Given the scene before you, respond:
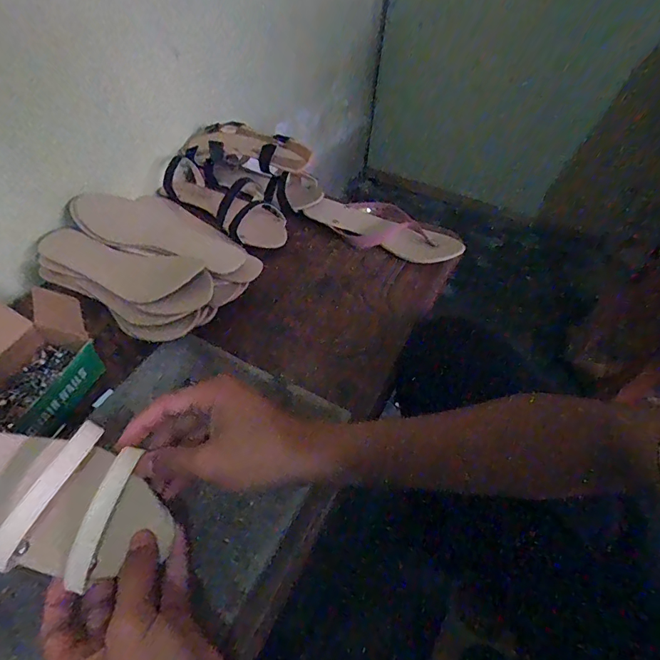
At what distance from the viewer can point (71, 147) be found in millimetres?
507

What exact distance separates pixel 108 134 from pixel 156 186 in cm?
9.9

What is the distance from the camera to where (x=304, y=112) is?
99.6cm

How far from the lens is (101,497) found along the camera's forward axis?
0.919 feet

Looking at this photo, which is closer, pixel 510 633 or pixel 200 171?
pixel 510 633

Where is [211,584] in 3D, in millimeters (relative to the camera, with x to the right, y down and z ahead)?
(-88, 189, 312)

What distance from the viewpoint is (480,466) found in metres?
0.36

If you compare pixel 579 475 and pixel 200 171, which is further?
pixel 200 171

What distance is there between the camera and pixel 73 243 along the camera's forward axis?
1.650 feet

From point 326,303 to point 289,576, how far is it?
29.9cm

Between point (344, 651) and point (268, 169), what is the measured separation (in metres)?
0.55

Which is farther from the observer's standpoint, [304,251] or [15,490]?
[304,251]

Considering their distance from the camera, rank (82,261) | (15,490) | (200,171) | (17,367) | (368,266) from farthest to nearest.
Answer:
(200,171)
(368,266)
(82,261)
(17,367)
(15,490)

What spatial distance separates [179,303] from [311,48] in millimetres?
636

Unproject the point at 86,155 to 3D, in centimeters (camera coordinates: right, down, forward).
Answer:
(-30.6, -22.0, 52.6)

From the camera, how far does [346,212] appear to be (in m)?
0.61

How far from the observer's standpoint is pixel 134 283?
47.3cm

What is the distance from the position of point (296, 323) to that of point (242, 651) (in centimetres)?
31.4

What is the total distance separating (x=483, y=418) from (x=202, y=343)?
0.29 meters

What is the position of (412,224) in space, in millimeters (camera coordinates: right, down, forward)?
(115, -147, 588)

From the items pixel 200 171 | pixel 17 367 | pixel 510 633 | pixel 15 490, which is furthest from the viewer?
pixel 200 171

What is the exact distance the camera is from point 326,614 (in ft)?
1.11

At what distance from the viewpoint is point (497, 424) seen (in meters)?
0.36
